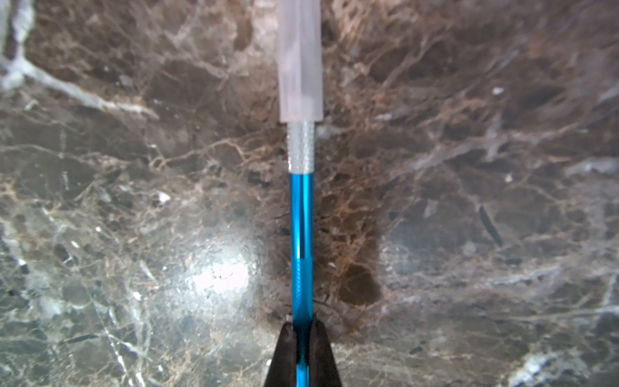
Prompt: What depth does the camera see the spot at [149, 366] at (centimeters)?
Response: It's 10.4 centimeters away.

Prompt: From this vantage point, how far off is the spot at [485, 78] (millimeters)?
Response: Estimated at 71 millimeters.

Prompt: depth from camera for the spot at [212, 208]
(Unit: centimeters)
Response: Roughly 8.3 centimeters from the viewpoint.

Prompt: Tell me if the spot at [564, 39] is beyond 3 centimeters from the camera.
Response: Yes

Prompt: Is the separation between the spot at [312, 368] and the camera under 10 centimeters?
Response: Yes

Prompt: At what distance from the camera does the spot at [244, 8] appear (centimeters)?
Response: Approximately 6.8 centimeters.

